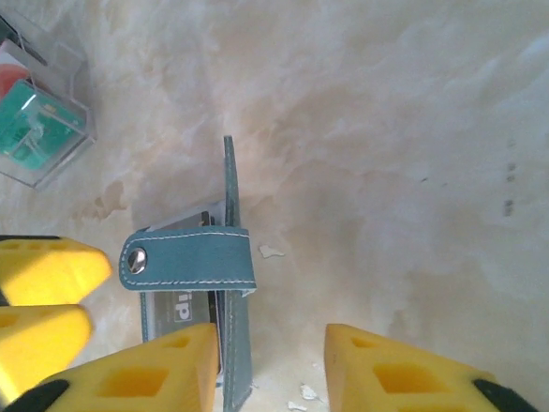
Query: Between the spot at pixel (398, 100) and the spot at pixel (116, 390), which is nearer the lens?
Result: spot at pixel (116, 390)
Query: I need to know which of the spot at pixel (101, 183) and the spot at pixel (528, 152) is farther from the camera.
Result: spot at pixel (101, 183)
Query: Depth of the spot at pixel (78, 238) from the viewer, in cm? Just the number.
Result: 31.3
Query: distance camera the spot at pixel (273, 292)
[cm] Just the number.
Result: 19.6
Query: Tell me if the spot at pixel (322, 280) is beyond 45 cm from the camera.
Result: no
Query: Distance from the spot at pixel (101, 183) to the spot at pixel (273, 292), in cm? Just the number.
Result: 19.1
